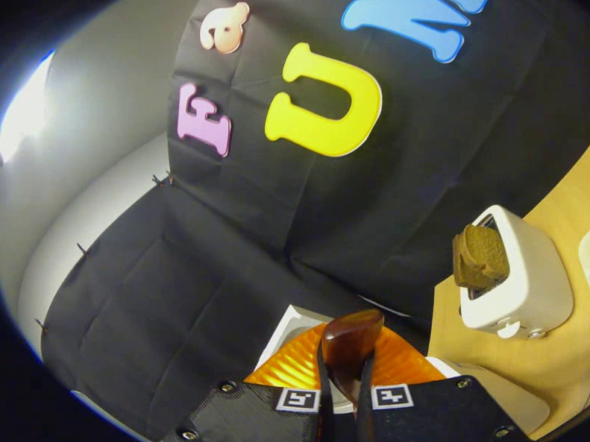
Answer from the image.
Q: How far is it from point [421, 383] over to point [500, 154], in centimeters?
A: approximately 54.6cm
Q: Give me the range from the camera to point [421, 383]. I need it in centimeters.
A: approximately 5.8cm
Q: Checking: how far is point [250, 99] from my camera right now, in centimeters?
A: approximately 62.4cm
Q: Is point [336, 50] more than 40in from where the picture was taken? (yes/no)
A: no
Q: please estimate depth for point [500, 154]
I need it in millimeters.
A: approximately 357mm
